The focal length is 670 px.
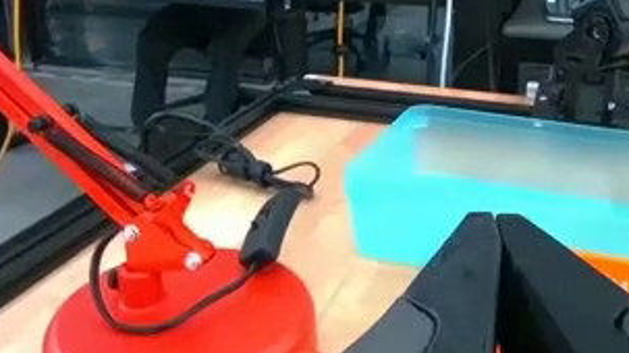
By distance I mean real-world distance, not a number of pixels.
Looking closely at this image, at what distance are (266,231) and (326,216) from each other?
5.41 inches

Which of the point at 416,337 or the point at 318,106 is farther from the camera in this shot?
the point at 318,106

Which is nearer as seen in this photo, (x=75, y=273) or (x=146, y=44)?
(x=75, y=273)

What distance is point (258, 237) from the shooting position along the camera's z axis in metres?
0.432

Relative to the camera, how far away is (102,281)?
419 mm

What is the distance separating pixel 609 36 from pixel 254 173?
381mm

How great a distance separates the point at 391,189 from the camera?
0.466m

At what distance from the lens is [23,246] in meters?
0.497

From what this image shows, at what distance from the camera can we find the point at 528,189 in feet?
1.961

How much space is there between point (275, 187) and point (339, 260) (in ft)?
0.443

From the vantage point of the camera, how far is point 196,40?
8.523 ft

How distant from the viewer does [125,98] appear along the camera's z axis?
137.25 inches

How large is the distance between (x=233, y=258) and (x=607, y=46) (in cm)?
44.6

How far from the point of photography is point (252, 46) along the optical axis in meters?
2.740

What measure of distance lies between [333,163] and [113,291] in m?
0.307

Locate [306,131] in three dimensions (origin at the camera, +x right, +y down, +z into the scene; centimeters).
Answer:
(-0.7, -5.1, 76.1)

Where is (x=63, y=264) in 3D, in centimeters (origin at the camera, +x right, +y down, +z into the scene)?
(-17.0, 6.0, 49.8)

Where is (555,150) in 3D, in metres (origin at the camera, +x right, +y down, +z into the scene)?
(0.218, -0.023, 0.586)

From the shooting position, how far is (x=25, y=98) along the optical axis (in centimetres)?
37.7

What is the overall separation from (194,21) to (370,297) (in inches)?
89.16

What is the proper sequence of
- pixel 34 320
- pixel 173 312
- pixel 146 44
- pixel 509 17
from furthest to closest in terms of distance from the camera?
1. pixel 146 44
2. pixel 509 17
3. pixel 34 320
4. pixel 173 312

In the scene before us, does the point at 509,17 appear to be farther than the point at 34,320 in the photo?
Yes

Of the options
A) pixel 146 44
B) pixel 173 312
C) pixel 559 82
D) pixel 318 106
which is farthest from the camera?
pixel 146 44
